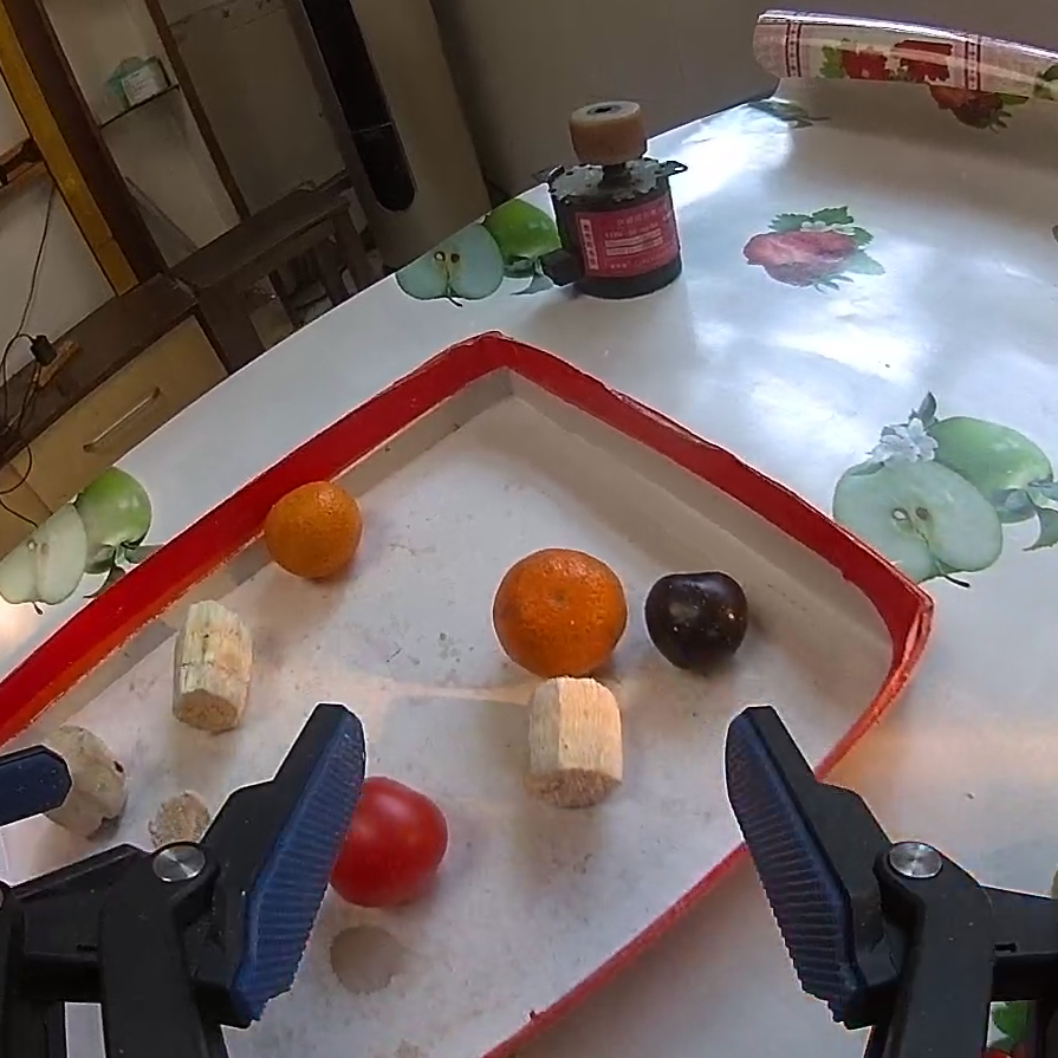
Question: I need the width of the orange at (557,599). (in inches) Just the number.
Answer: 1.4

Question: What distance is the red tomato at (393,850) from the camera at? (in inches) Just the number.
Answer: 6.3

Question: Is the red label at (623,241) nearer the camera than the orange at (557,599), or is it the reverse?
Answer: orange

